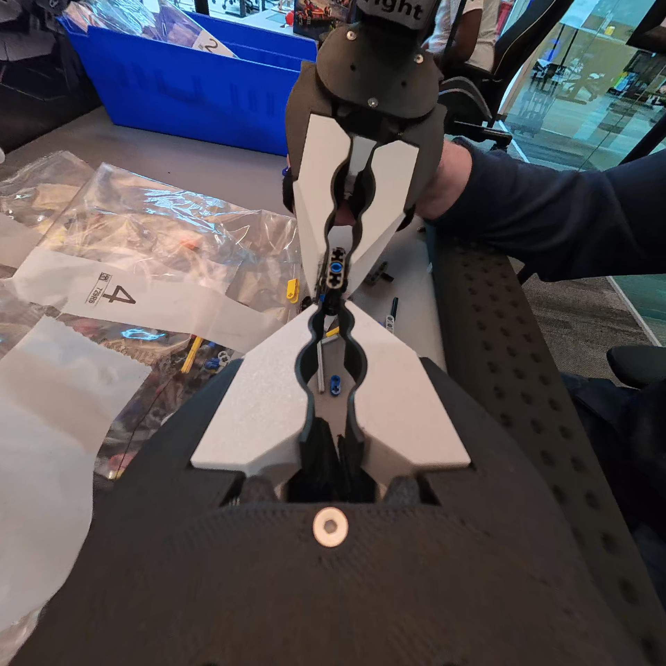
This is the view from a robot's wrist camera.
* **the spot at <31, 502>-to-spot at <611, 428> depth gap (cm):** 25.3
* **the spot at <543, 551> depth estimate (cm):** 4.9
* **the spot at <44, 165> camera distance (cm):** 26.9
